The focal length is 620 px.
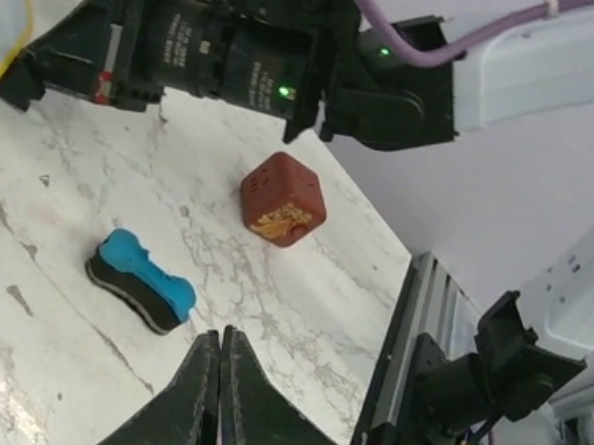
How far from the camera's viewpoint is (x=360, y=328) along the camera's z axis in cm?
61.6

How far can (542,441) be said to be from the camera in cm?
80.5

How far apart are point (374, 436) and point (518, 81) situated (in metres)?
0.302

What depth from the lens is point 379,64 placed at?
378mm

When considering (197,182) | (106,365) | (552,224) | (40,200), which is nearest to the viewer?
(106,365)

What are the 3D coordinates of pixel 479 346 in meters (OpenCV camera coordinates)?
(0.167, 0.115, 0.589)

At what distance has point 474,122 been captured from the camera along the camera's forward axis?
1.289 ft

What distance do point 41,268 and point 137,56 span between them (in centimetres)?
14.4

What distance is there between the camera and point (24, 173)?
387 millimetres

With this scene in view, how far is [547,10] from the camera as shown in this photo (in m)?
0.385

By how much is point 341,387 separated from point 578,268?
20.9 cm

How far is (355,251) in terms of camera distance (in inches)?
27.75

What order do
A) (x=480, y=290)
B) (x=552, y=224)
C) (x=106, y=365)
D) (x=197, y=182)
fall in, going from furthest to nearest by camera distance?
(x=480, y=290), (x=552, y=224), (x=197, y=182), (x=106, y=365)

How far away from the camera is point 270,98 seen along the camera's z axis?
390 mm

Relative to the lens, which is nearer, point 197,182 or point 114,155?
point 114,155

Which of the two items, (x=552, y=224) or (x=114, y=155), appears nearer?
(x=114, y=155)

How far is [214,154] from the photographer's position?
587 millimetres

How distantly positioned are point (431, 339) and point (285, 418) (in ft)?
2.065

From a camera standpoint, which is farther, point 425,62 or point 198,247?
point 198,247

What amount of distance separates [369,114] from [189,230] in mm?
181

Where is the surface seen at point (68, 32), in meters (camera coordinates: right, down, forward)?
(-0.151, -0.126, 0.406)

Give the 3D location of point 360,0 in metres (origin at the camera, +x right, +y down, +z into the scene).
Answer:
(0.033, -0.120, 0.353)

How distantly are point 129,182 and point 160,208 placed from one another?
3.1cm
